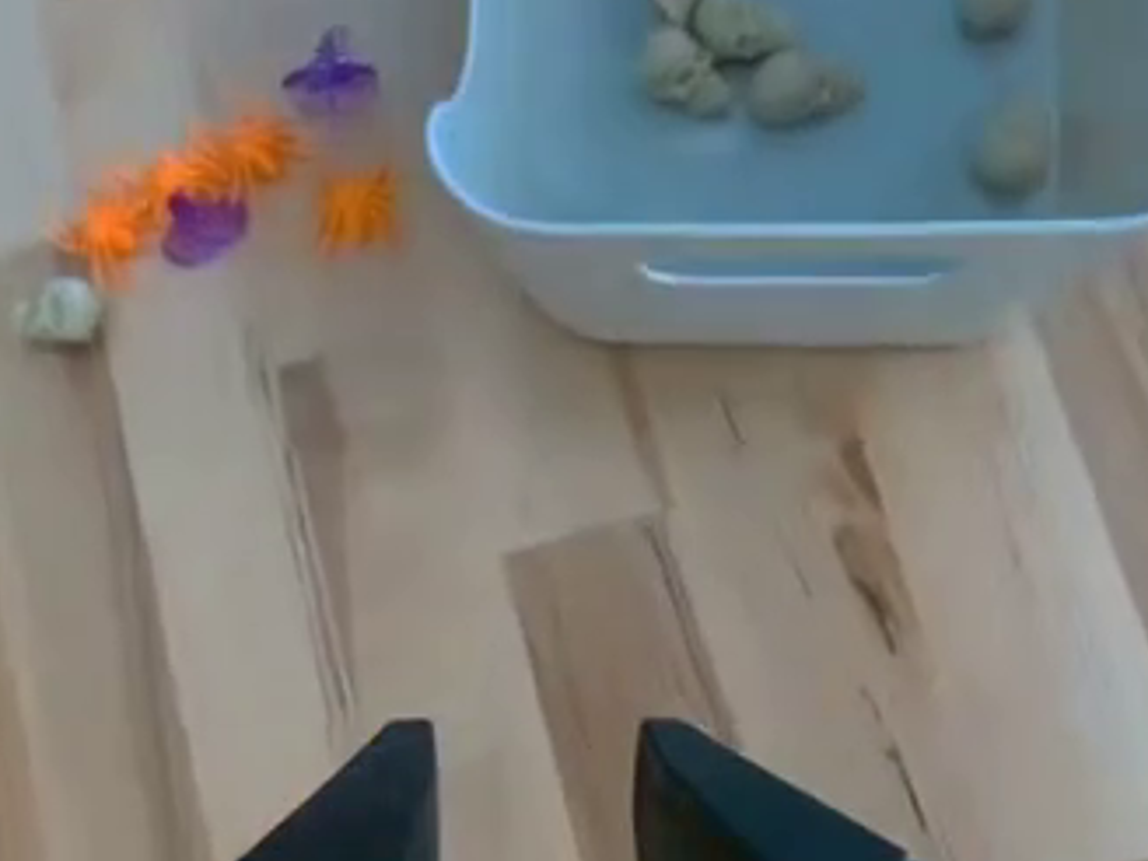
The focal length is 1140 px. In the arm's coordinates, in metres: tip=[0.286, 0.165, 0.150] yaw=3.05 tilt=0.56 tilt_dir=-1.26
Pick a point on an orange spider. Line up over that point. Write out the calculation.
Orange spider: pixel (358, 208)
Spot straight below the gripper: (656, 756)
Error right in the picture ~ -0.072 m
Error up in the picture ~ 0.140 m
Picture right, in the arm's axes = (cos(yaw), sin(yaw)) = (cos(3.05), sin(3.05)) = (-0.996, 0.091)
Picture up, in the arm's axes = (-sin(yaw), cos(yaw)) = (-0.091, -0.996)
Move = error right * picture right + error up * picture up = -0.072 * (-0.996, 0.091) + 0.140 * (-0.091, -0.996) = (0.059, -0.146) m
New position = tip + move = (0.286, 0.165) + (0.059, -0.146) = (0.345, 0.019) m
Distance to move = sqrt(0.059**2 + (-0.146)**2) = 0.157 m
Lined up before the move (within 0.02 m)? 0.157 >= 0.02, so no
